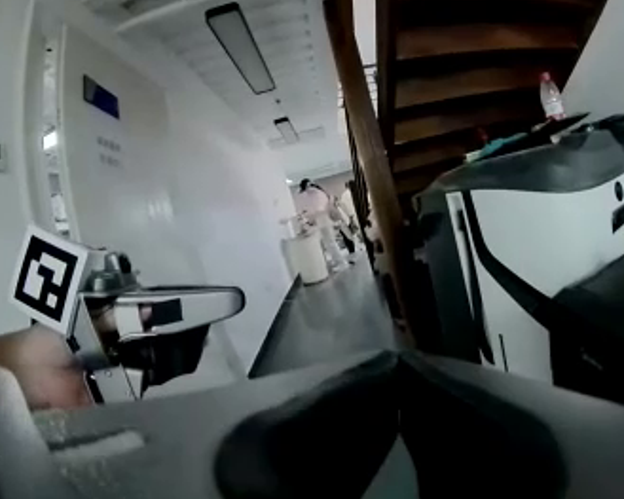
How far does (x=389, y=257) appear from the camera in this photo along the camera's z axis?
177.5 cm

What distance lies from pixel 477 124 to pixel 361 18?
3.234 ft

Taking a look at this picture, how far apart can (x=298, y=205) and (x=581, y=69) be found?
14.496 ft

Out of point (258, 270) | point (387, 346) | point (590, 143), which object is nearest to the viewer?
point (590, 143)

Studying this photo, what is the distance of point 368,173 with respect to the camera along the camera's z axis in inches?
65.11

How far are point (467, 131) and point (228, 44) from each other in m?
1.725

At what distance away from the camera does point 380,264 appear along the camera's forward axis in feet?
6.961

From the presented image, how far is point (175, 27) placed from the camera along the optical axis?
1.680 meters

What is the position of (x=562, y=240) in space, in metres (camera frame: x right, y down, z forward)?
(0.537, -0.005, 0.468)

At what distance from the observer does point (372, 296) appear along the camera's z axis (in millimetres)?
3167

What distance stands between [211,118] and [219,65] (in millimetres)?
495

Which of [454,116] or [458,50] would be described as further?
[454,116]

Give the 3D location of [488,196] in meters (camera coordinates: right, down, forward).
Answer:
(0.433, -0.127, 0.607)

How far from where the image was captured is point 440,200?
809mm

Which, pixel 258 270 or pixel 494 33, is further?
pixel 258 270

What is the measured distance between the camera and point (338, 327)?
2740 millimetres

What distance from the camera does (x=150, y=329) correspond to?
0.242 meters

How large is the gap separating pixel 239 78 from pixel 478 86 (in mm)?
2331

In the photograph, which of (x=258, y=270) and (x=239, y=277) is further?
(x=258, y=270)

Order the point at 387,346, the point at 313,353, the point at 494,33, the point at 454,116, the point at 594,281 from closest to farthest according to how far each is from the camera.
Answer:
the point at 594,281 → the point at 494,33 → the point at 454,116 → the point at 387,346 → the point at 313,353

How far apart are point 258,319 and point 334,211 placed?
2.653 metres

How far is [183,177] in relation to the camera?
1929 millimetres

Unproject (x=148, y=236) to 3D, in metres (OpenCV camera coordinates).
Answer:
(-0.826, -0.050, 1.440)
